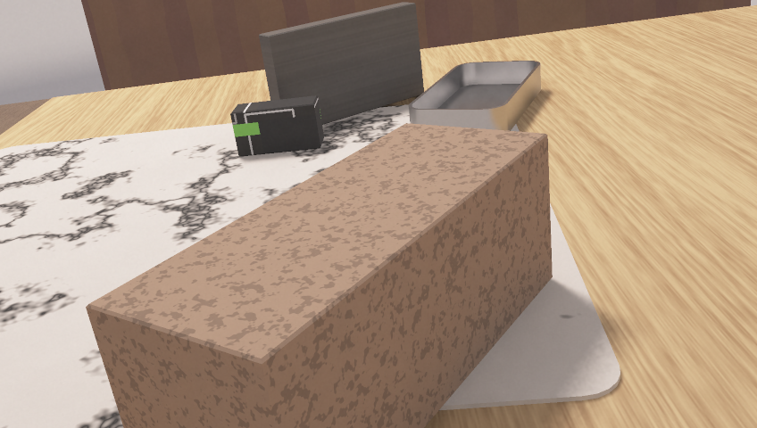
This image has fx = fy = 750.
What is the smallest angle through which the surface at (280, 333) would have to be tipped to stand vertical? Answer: ~90 deg.
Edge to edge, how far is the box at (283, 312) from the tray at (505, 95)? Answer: ~0.171 metres.
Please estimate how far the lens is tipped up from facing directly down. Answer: ~67 deg.
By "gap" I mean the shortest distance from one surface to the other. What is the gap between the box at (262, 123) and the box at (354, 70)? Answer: ~0.016 metres.
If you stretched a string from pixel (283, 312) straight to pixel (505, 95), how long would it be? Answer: ~0.437 metres.
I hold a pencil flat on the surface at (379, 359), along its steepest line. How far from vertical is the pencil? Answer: ~0 deg.
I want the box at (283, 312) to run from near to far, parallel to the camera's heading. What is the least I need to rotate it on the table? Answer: ~37 deg.
